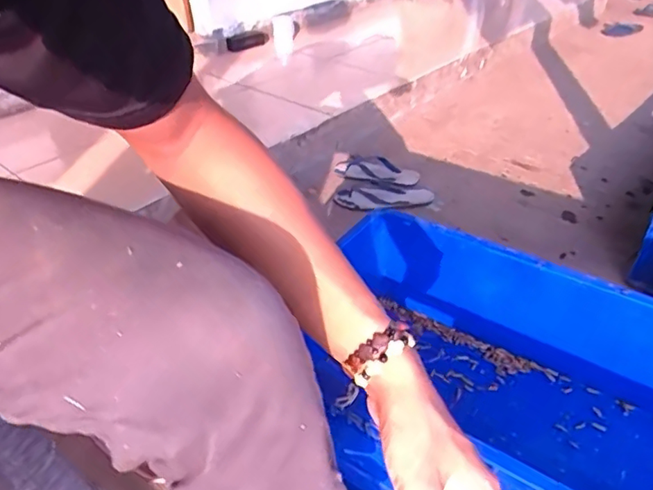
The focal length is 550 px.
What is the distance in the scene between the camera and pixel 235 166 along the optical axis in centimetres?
38.4

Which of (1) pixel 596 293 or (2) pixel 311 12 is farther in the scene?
(2) pixel 311 12

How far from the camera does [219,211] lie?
382 mm

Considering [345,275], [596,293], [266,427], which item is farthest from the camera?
[596,293]

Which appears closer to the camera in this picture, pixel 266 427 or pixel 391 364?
pixel 266 427

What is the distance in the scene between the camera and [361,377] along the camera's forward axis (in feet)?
1.201

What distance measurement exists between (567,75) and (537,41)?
0.368 metres

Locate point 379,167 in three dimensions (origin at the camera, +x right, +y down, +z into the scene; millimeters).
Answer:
(156, -225, 1577)

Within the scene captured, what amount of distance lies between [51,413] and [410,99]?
174.8 centimetres

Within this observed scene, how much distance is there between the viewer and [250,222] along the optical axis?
37.6 centimetres

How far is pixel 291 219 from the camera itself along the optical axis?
0.381 metres

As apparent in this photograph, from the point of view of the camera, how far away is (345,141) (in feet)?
5.660

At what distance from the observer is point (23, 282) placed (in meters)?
0.269

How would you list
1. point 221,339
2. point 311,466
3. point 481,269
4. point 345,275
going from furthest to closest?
1. point 481,269
2. point 345,275
3. point 311,466
4. point 221,339

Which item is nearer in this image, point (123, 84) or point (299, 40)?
point (123, 84)

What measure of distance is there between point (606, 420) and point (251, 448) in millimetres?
647

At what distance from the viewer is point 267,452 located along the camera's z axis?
0.993 feet

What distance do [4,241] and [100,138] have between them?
152.6cm

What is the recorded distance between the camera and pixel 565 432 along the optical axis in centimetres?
74.8

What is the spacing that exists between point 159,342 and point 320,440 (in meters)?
0.134

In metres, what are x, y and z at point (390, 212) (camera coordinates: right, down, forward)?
(0.101, -0.051, 0.860)

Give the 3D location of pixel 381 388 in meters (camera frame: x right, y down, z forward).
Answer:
(0.036, 0.093, 0.354)

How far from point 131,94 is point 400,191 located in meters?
1.244
